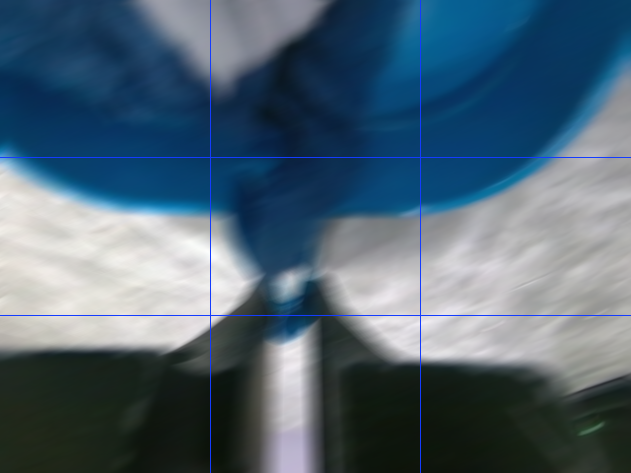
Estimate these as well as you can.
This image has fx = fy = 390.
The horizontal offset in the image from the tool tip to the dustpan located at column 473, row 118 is 4.1cm to the right.
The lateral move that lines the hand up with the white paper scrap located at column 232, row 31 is 0.9cm to the left.
